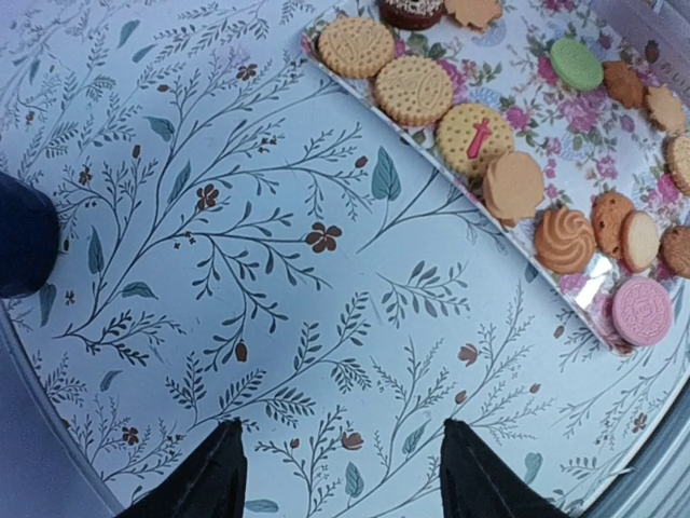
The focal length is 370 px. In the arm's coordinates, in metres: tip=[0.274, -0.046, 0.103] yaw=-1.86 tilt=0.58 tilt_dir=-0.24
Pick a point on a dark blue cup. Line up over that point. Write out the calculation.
Dark blue cup: at (29, 227)
Where the gripper would land: (350, 373)
Error right in the picture ≈ -0.207 m
Error up in the picture ≈ 0.081 m
Picture right, in the arm's axes = (cos(yaw), sin(yaw)) = (cos(-1.86), sin(-1.86)) = (-0.285, -0.958)
Picture up, in the arm's axes = (-sin(yaw), cos(yaw)) = (0.958, -0.285)
Move = error right · picture right + error up · picture up = -0.207 · (-0.285, -0.958) + 0.081 · (0.958, -0.285) = (0.137, 0.175) m
New position = tip + move = (0.274, -0.046) + (0.137, 0.175) = (0.411, 0.129) m
Distance to move = √(0.137² + 0.175²) = 0.222 m
Lined up before moving (within 0.02 m)? 0.222 ≥ 0.02, so no
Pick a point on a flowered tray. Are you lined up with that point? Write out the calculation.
Flowered tray: at (595, 146)
Where the gripper would land: (350, 373)
Error right in the picture ≈ 0.169 m
Error up in the picture ≈ 0.137 m
Picture right, in the arm's axes = (cos(yaw), sin(yaw)) = (cos(-1.86), sin(-1.86)) = (-0.285, -0.958)
Picture up, in the arm's axes = (-sin(yaw), cos(yaw)) = (0.958, -0.285)
Move = error right · picture right + error up · picture up = 0.169 · (-0.285, -0.958) + 0.137 · (0.958, -0.285) = (0.083, -0.201) m
New position = tip + move = (0.274, -0.046) + (0.083, -0.201) = (0.357, -0.247) m
Distance to move = √(0.083² + (-0.201)²) = 0.217 m
Lined up (within 0.02 m)? 0.217 ≥ 0.02, so no
